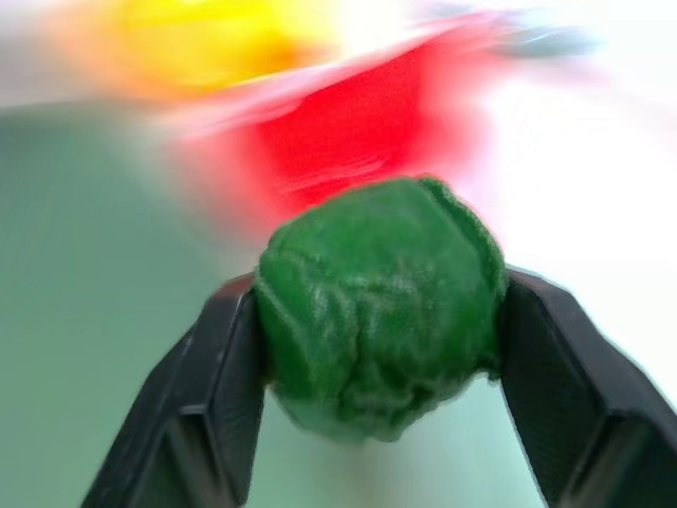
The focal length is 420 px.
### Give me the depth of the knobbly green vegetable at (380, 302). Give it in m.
About 0.074 m.

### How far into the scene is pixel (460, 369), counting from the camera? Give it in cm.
About 7.7 cm.

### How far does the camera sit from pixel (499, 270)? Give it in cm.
About 8.0 cm.

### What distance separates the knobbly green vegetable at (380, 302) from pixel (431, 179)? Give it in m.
About 0.034 m.

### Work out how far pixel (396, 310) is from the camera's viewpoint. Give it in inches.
About 2.9 in.

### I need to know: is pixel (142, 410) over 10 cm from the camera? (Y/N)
N.

